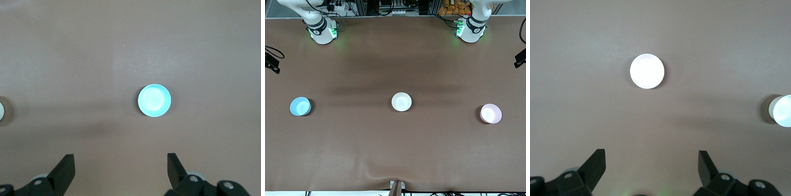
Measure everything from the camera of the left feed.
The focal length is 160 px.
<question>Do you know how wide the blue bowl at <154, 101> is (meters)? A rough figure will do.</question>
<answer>around 0.12 meters</answer>
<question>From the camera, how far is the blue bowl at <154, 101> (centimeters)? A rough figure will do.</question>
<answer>around 61 centimeters</answer>
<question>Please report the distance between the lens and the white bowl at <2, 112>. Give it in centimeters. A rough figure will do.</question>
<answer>around 60 centimeters</answer>
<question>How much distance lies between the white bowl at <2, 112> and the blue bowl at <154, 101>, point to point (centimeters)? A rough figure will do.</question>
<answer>around 58 centimeters</answer>
